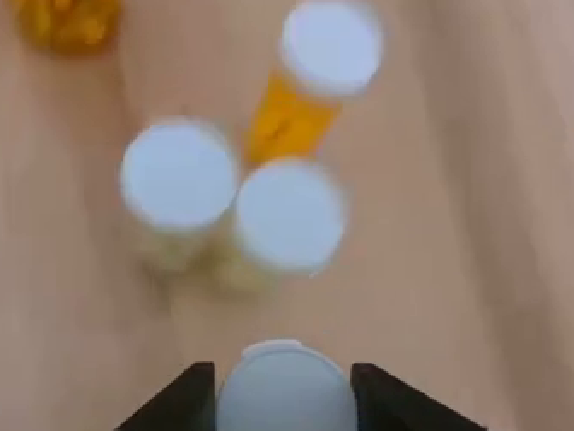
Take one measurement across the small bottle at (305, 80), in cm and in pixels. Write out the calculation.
Actual span: about 2.1 cm
Opposite edges: (274, 71), (352, 96)
Span in the image = sqrt((352 - 274)^2 + (96 - 71)^2) = 82 px
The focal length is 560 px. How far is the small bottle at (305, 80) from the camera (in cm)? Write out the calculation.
Distance from the camera = focal length * actual span / span in the image = 560 * 2.1 / 82 = 14.3 cm
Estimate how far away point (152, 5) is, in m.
0.201
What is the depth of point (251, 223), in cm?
12.8
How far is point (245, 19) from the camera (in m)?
0.206
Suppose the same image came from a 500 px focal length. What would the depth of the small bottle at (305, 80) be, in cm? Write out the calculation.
Distance from the camera = focal length * actual span / span in the image = 500 * 2.1 / 82 = 12.8 cm
